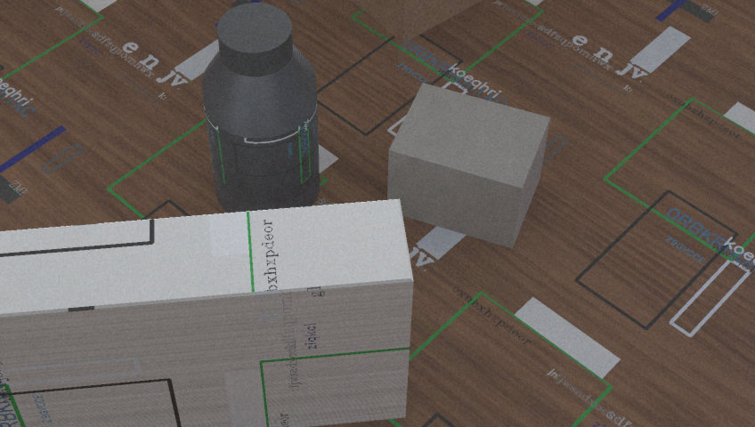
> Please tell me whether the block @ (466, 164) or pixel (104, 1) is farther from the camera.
Pixel (104, 1) is deeper.
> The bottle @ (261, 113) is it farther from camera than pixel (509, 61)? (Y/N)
N
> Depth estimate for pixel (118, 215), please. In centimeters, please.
Somewhere near 56.0 cm.
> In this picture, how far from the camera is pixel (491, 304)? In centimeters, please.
That's 53.2 cm.
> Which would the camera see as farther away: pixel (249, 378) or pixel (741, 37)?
Looks like pixel (741, 37).
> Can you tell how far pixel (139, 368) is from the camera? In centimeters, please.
It's about 44.6 cm away.
